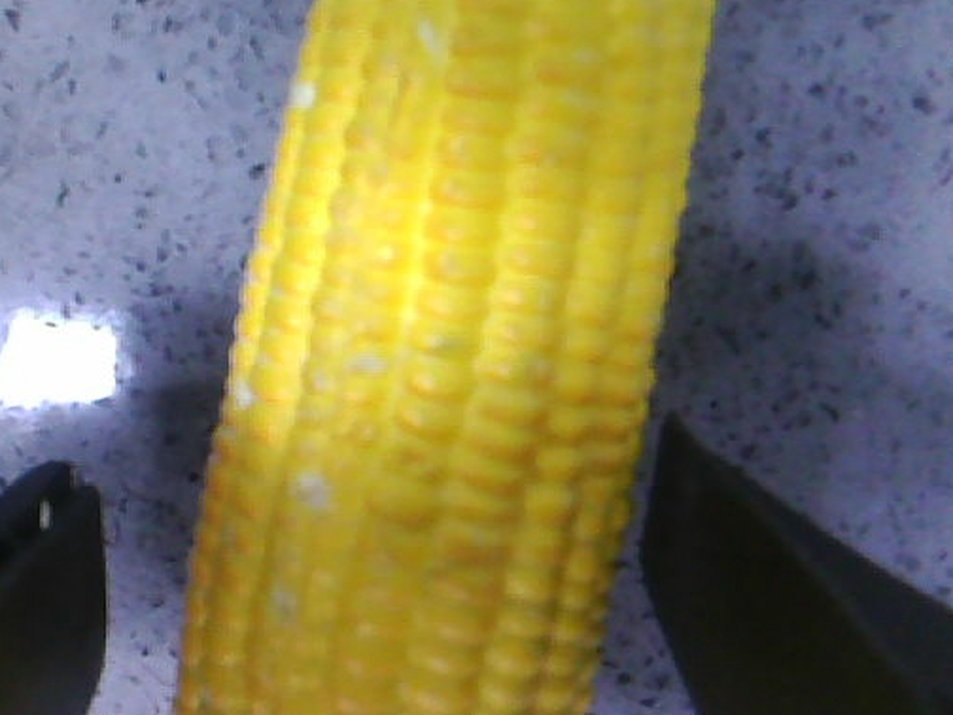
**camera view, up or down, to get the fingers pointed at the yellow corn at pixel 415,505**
Nudge it up.

